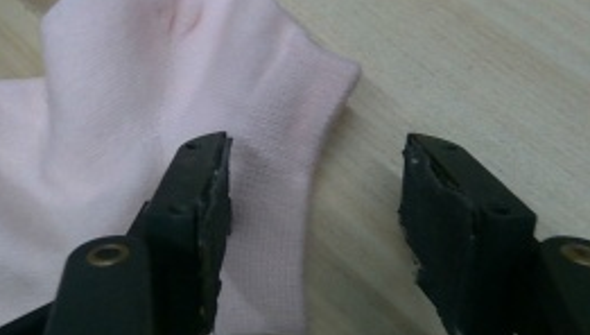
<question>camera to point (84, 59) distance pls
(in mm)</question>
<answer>111 mm</answer>
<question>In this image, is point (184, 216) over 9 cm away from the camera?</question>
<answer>no</answer>
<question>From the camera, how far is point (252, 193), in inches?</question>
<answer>4.4 in</answer>
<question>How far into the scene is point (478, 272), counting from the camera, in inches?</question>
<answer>2.8 in</answer>
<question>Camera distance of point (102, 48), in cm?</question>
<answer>11.1 cm</answer>
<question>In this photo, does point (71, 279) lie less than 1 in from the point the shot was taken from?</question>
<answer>no</answer>
